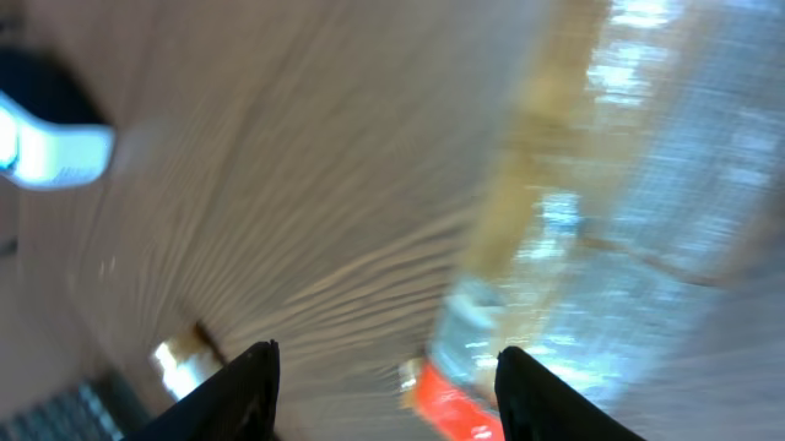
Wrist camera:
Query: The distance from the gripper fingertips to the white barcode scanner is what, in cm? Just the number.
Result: 39.2
